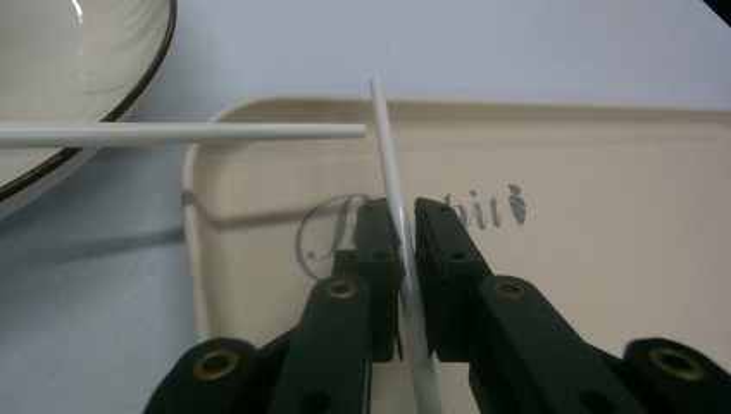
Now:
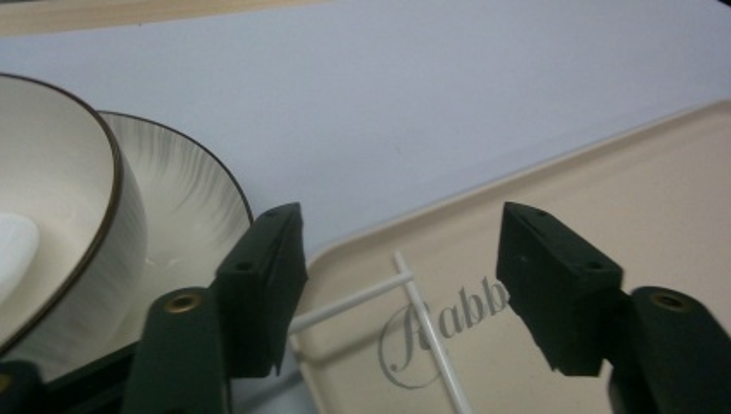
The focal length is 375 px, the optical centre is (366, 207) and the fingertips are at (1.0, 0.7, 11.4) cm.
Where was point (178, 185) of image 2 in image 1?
out of view
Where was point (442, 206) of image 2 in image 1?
[421, 103]
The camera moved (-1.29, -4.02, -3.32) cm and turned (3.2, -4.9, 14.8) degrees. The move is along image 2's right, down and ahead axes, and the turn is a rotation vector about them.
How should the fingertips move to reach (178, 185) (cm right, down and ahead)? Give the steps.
Same point in image 1: out of view, so can't triangulate
Depth ≈ 17.7 cm
Right of the camera = (x - centre x) · depth / focal length = (178 - 366) · 17.7 / 375 = -8.9 cm
Down from the camera = (y - centre y) · depth / focal length = (185 - 207) · 17.7 / 375 = -1.0 cm
Offset = (right, down, depth) - fingertips = (-8.9, -1.0, 17.7) - (1.0, 0.7, 11.4) = (-9.9, -1.7, 6.3) cm
Between the fingers? no
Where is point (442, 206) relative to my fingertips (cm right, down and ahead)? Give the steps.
Same point in image 1: (421, 103)
Lens distortion: small
With the camera's turn undone = (421, 103) rotated by (-3.2, 4.9, -14.8) degrees = (427, 109)
Parallax in y = 109 - 206 = -97 px
Pixels from centre = 109 - 207 = -98 px
Depth = (focal length · move down - pixels from centre · move ahead) / parallax = (375 · (-4.02) - (-98) · (-3.32)) / (-97) = (-1507.5 - 325.36) / (-97) = -1832.86 / (-97) = 18.9 cm
Right of the camera = (x - centre x) · depth / focal length = (442 - 366) · 18.9 / 375 = 3.8 cm
Down from the camera = (y - centre y) · depth / focal length = (206 - 207) · 18.9 / 375 = -0.1 cm
Offset = (right, down, depth) - fingertips = (3.8, -0.1, 18.9) - (1.0, 0.7, 11.4) = (2.8, -0.8, 7.5) cm
Between the fingers? no
